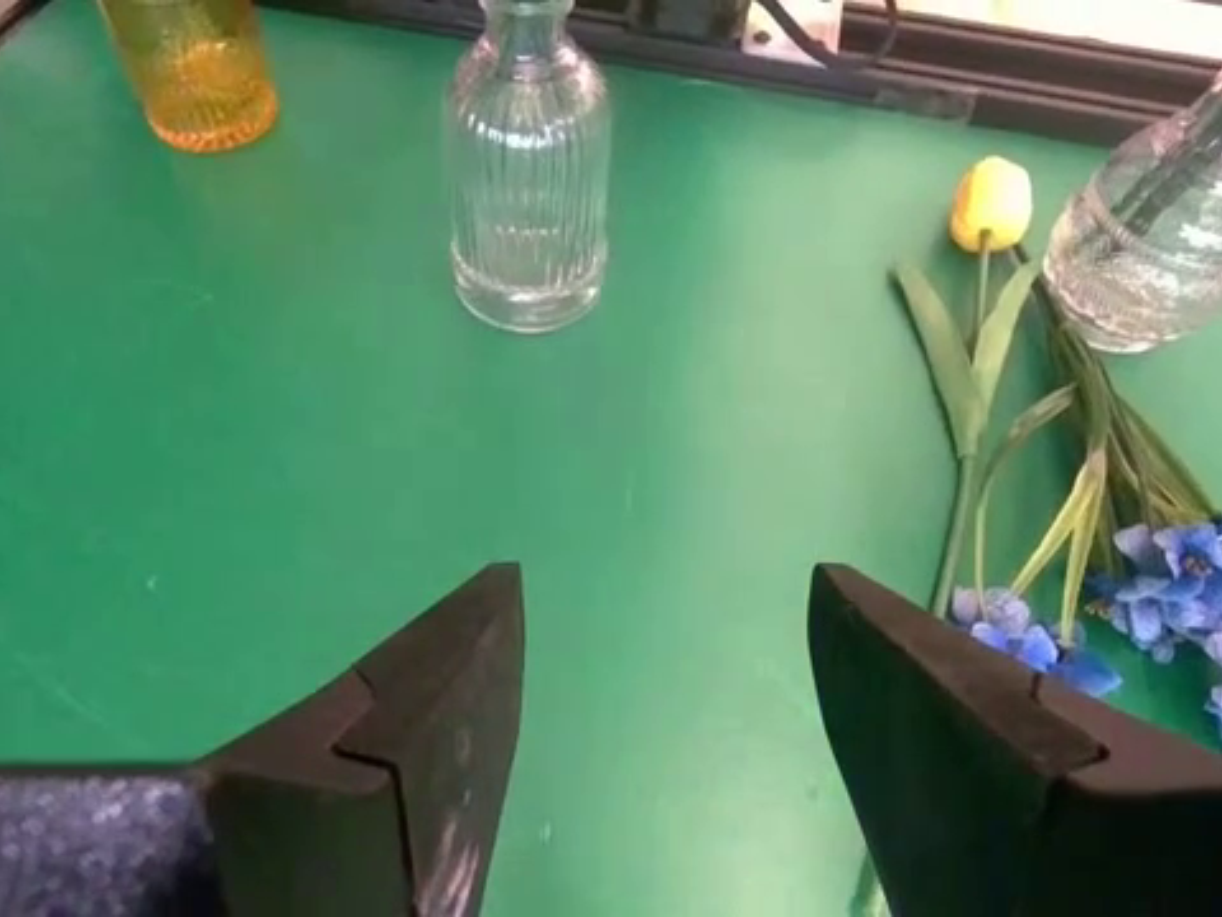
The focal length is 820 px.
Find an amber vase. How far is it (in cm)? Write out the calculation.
Pixel: (202, 62)
Edges: (134, 82), (262, 50)
Apparent span = sqrt((262 - 134)^2 + (82 - 50)^2) = 132 px
Physical span ≈ 6.0 cm
Distance = focal length * physical span / apparent span = 820 * 6.0 / 132 = 37.3 cm
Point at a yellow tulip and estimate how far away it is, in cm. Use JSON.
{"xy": [991, 197], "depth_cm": 36.7}
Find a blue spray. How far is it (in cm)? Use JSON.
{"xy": [1218, 625], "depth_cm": 25.3}
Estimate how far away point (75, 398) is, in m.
0.323
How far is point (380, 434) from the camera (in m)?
0.319
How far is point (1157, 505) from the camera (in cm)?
28.4
